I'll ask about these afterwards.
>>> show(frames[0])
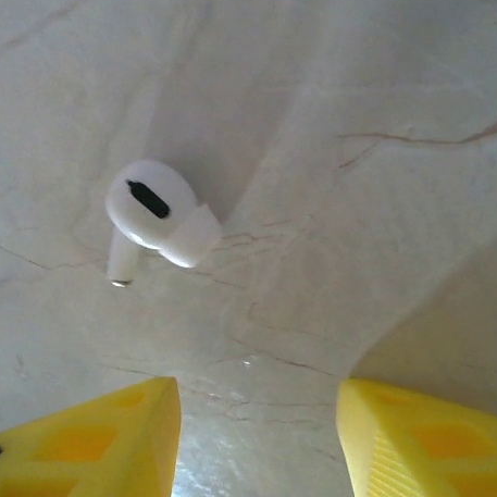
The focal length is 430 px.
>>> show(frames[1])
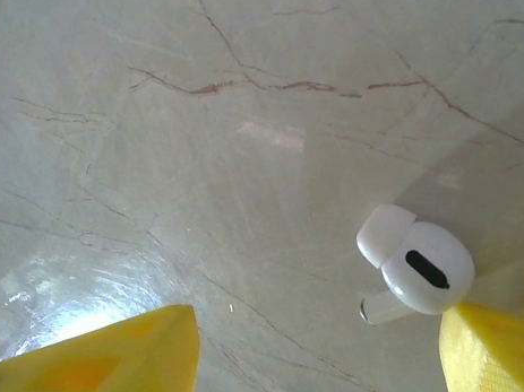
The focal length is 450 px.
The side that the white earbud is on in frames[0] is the left.
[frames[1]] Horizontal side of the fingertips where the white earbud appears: right
